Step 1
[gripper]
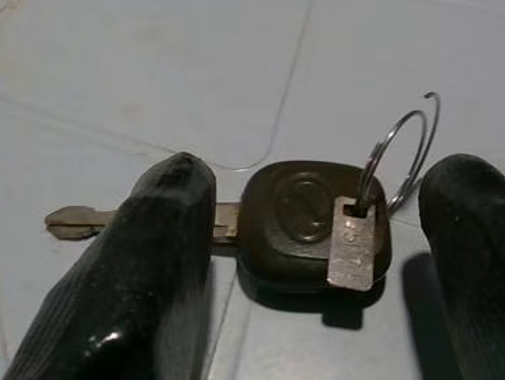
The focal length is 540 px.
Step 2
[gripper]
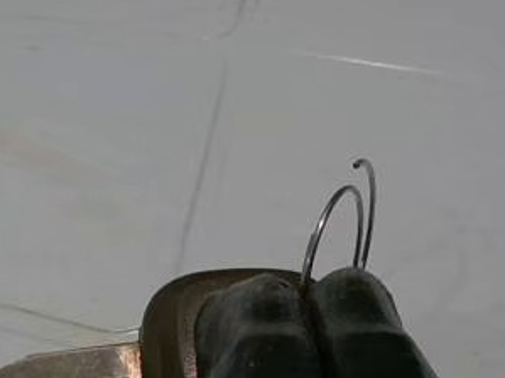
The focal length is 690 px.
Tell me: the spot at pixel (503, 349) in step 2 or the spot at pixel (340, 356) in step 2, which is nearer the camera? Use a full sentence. Comparing how far the spot at pixel (503, 349) in step 2 and the spot at pixel (340, 356) in step 2 are from the camera, the nearer is the spot at pixel (340, 356) in step 2.
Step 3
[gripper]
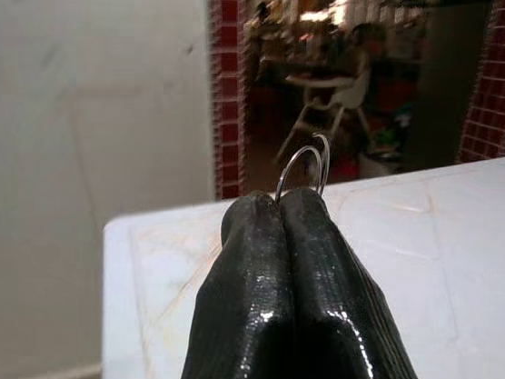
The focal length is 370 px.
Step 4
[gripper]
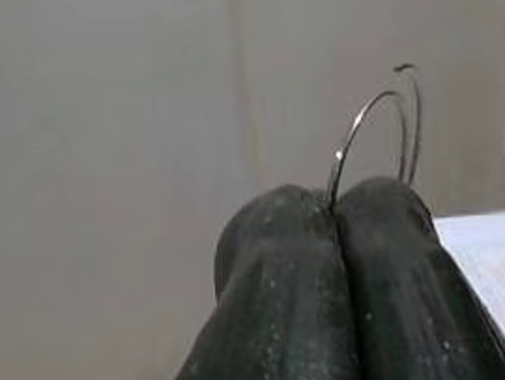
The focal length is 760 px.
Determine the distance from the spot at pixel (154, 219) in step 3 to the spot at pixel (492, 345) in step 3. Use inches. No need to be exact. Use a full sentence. The 3D distance between the spot at pixel (154, 219) in step 3 and the spot at pixel (492, 345) in step 3 comes to 14 in.
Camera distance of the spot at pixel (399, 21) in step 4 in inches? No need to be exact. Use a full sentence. Along the camera's viewing axis, the spot at pixel (399, 21) in step 4 is 30 in out.
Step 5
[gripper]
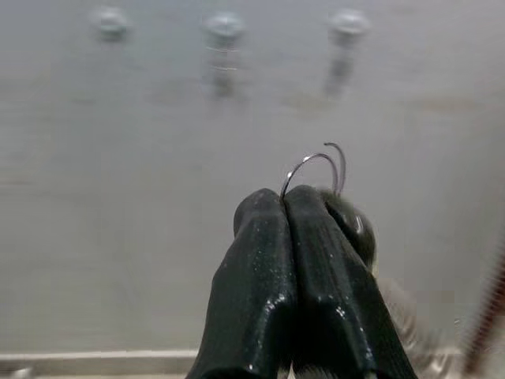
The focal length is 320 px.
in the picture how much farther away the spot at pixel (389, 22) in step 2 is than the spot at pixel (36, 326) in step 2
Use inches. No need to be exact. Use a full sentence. Seen from the camera, the spot at pixel (389, 22) in step 2 lies further off than the spot at pixel (36, 326) in step 2 by about 4 in.
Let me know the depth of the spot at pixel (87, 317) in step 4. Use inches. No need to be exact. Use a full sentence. The spot at pixel (87, 317) in step 4 appears at a camera distance of 36 in.
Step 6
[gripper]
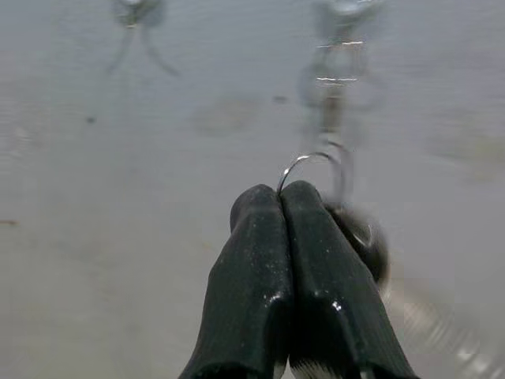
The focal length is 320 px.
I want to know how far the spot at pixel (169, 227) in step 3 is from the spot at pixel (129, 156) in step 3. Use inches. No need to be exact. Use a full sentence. The segment joining the spot at pixel (169, 227) in step 3 and the spot at pixel (129, 156) in step 3 has a length of 18 in.
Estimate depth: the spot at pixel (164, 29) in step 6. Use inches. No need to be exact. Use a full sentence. From the lens, the spot at pixel (164, 29) in step 6 is about 14 in away.
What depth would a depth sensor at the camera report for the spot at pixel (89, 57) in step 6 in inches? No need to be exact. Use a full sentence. The depth of the spot at pixel (89, 57) in step 6 is 15 in.
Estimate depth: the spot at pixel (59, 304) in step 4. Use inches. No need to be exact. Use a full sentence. From where the picture was taken, the spot at pixel (59, 304) in step 4 is about 36 in away.
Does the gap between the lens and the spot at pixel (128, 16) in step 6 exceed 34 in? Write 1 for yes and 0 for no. 0
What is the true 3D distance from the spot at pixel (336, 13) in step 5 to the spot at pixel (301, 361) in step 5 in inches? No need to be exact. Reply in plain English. Straight-line distance, the spot at pixel (336, 13) in step 5 to the spot at pixel (301, 361) in step 5: 26 in.
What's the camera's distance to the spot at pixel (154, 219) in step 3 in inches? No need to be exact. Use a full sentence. Along the camera's viewing axis, the spot at pixel (154, 219) in step 3 is 18 in out.
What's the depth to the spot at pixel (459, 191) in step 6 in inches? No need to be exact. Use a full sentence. The camera sees the spot at pixel (459, 191) in step 6 at a depth of 14 in.
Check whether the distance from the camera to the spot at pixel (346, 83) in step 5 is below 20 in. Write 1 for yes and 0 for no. 0
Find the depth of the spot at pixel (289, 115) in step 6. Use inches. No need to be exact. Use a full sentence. The depth of the spot at pixel (289, 115) in step 6 is 14 in.
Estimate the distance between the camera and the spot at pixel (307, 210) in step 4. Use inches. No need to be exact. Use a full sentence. The spot at pixel (307, 210) in step 4 appears at a camera distance of 4 in.
